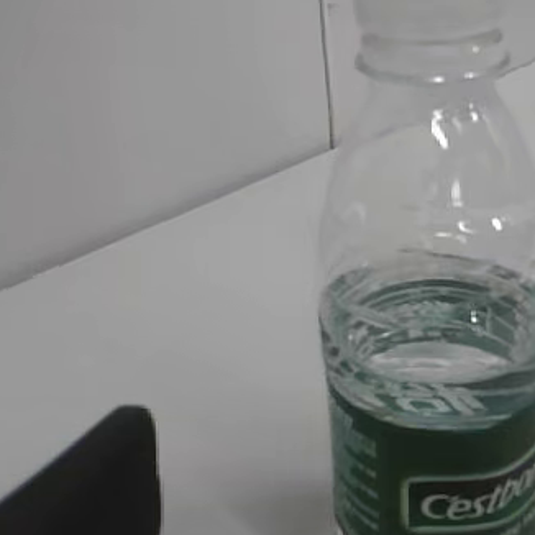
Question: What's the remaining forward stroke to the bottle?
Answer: 2.7in

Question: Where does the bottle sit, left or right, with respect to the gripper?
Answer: right

